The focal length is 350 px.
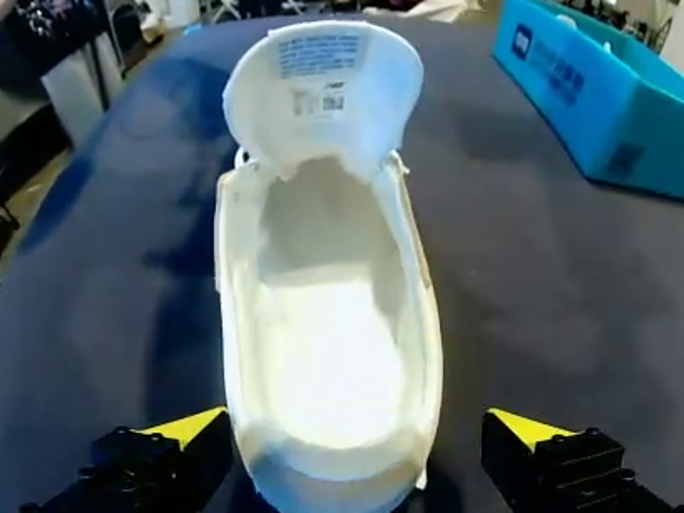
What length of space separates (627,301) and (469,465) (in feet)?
0.67

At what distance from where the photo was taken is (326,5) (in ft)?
6.96

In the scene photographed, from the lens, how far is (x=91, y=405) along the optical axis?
184 millimetres

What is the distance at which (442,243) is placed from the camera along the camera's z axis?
10.37 inches

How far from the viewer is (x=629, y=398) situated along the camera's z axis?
18.0cm

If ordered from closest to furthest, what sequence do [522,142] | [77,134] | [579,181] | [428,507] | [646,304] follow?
[428,507] → [646,304] → [579,181] → [522,142] → [77,134]

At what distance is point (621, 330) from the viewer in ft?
0.70

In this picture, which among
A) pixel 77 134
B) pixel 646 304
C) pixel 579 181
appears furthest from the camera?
pixel 77 134

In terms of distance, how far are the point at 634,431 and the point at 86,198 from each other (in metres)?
0.55

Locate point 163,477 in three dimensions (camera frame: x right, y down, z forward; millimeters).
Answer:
(-44, 51, 63)

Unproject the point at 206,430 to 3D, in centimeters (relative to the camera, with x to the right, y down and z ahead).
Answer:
(-4.3, 5.3, 9.5)

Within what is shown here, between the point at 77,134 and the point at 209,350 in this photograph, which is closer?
the point at 209,350

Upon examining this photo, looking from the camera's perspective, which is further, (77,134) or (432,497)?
(77,134)

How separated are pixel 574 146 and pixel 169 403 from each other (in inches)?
18.46

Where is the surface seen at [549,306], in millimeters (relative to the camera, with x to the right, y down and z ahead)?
(155, 35, 228)

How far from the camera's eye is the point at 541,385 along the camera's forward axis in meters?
0.19

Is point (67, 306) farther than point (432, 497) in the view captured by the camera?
Yes

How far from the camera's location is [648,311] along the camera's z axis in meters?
0.22

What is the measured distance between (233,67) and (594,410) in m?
0.61

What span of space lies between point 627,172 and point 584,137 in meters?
0.07

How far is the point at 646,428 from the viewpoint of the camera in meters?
0.16

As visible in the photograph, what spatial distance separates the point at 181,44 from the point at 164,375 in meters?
0.70

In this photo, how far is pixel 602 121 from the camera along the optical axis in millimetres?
278
